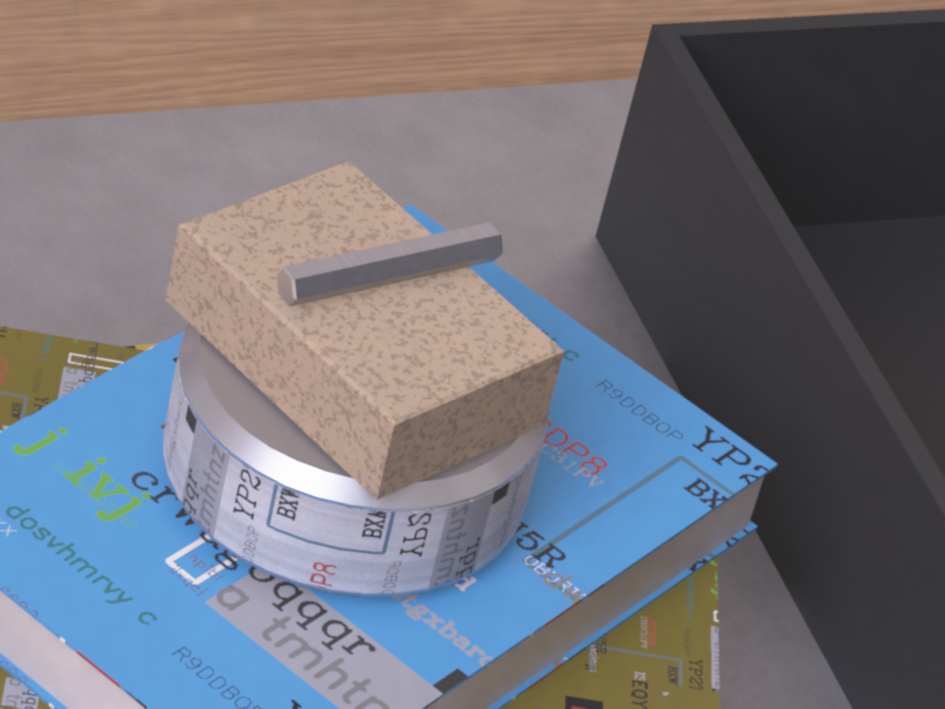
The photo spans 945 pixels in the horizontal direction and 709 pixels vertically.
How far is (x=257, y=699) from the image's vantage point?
2.736ft

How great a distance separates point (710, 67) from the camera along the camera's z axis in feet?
3.48

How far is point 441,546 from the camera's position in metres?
0.86

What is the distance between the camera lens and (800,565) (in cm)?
99.1

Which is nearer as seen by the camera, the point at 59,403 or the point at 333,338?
the point at 333,338

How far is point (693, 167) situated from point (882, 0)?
171.9cm

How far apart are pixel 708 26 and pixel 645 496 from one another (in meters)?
0.19

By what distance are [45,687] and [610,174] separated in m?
0.33

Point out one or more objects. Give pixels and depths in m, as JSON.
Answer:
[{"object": "box", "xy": [367, 351], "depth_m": 0.838}]

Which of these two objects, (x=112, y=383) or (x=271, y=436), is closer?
(x=271, y=436)

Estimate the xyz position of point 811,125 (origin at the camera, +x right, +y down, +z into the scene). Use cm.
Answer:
(9.6, -6.5, 108.7)

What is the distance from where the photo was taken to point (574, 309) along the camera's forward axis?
3.510 ft

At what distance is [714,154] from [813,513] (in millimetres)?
103

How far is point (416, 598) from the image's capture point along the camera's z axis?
86.7 centimetres

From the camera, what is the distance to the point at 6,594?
33.25 inches

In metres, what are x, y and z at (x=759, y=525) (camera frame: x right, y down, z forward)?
(0.075, 0.045, 1.011)

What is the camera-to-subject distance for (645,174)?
3.481ft
